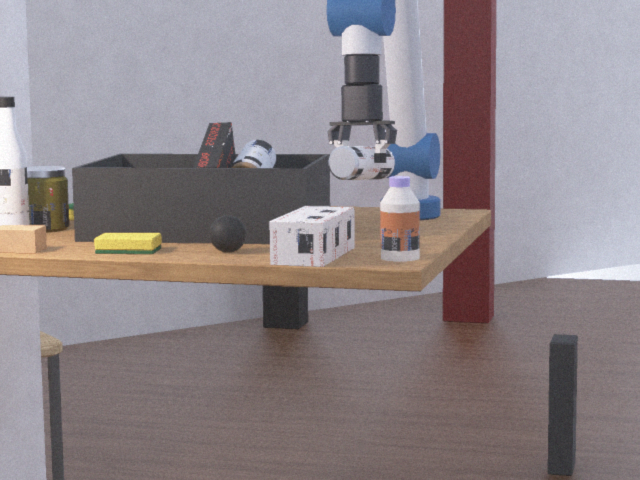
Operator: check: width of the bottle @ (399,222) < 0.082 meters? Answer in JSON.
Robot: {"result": true}
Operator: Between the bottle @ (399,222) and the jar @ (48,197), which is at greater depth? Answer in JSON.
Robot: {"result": "jar"}
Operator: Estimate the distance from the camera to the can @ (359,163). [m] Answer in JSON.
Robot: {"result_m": 2.08}
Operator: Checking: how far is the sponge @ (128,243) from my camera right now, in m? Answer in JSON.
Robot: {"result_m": 2.05}
